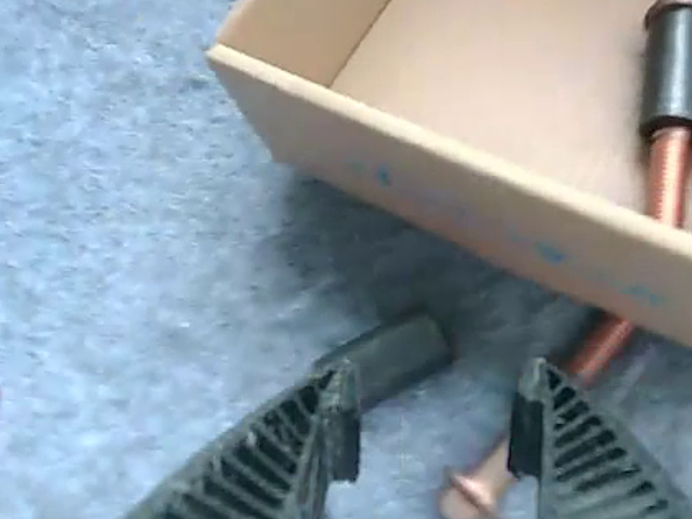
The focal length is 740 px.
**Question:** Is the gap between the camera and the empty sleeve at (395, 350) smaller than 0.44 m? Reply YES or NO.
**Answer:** YES

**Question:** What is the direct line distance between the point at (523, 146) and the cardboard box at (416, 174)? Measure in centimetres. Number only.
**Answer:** 5.4

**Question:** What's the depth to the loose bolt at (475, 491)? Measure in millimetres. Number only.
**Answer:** 170

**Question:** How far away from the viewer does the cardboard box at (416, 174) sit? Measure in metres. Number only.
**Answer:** 0.172

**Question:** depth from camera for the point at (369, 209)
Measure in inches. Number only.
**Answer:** 8.7

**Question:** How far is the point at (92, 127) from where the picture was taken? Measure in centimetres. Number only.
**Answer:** 26.2

